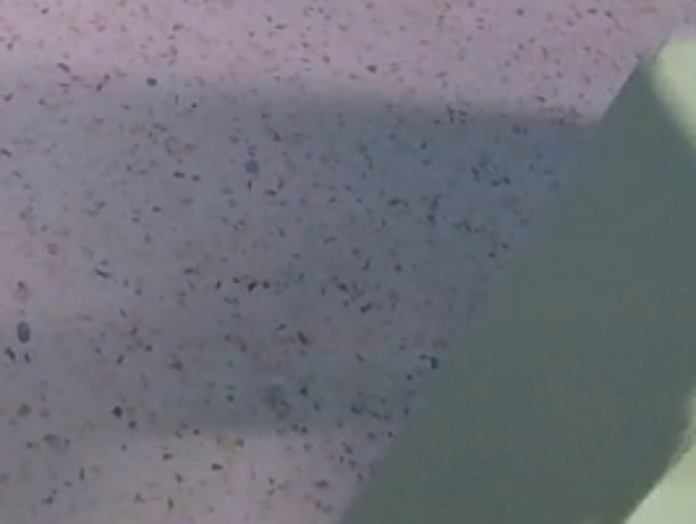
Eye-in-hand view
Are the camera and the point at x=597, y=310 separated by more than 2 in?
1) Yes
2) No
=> 1
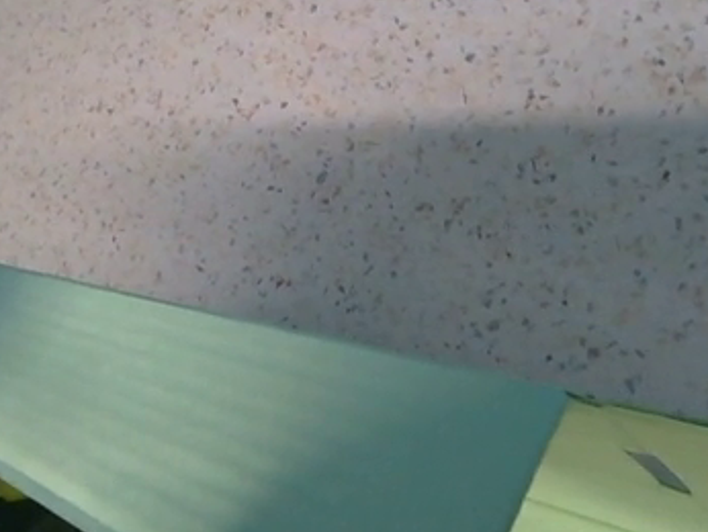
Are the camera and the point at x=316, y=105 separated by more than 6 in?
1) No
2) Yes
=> 2
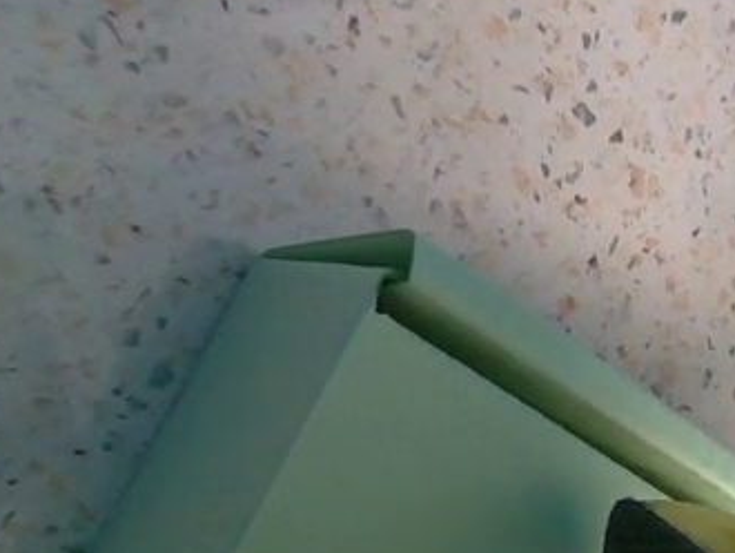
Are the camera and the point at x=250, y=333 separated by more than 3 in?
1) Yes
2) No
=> 1
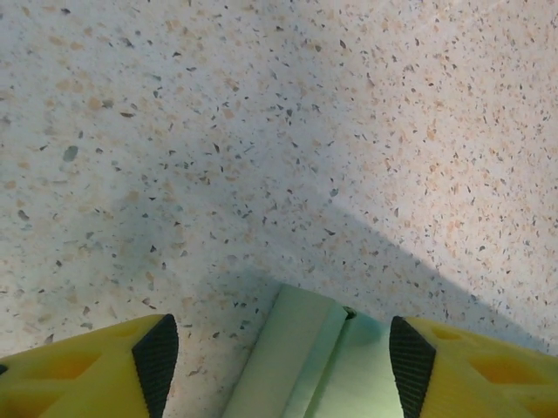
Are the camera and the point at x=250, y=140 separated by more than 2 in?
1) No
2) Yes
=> 2
